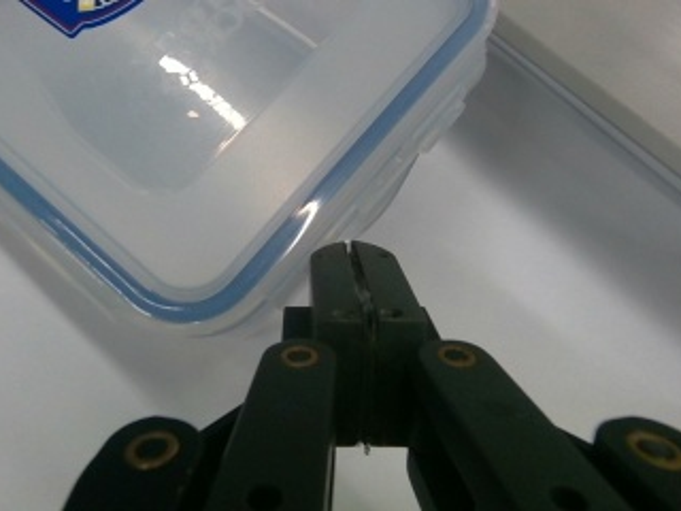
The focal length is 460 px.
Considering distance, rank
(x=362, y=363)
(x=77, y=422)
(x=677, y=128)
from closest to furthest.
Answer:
(x=362, y=363) → (x=77, y=422) → (x=677, y=128)

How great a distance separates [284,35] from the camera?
0.619 ft

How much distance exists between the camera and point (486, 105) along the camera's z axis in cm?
19.0

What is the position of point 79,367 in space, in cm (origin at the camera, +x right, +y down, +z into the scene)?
(-8.9, 3.8, 15.1)

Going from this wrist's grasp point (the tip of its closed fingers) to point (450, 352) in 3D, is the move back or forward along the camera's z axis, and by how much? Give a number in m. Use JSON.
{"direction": "back", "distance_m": 0.039}

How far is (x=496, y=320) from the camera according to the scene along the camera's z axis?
0.17m

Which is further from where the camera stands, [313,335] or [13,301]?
[13,301]

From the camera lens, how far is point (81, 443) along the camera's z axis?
145 millimetres

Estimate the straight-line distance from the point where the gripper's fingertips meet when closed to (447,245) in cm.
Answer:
7.2

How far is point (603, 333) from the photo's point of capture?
168 mm

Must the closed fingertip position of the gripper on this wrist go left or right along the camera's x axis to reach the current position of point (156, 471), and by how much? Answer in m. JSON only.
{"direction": "left", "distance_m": 0.022}

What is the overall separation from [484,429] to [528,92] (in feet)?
0.56

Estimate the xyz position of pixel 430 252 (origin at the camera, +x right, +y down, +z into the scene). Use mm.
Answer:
(33, -1, 172)

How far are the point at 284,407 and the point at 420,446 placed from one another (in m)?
0.03

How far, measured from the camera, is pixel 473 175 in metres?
0.18

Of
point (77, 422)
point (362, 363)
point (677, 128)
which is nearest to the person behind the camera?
point (362, 363)

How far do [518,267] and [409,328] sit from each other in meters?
0.11

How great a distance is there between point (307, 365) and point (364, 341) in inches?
0.50

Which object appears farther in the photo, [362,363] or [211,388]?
[211,388]

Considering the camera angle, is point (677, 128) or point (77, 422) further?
point (677, 128)

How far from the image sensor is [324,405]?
0.197ft

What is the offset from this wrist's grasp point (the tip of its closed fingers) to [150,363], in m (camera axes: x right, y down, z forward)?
(-0.066, 0.030, 0.041)

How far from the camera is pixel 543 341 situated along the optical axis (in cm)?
16.6

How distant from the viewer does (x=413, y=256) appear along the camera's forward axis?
17.1 cm

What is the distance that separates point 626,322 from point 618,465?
0.13 meters

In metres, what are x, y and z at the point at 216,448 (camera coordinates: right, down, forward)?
(-0.016, 0.025, 0.060)
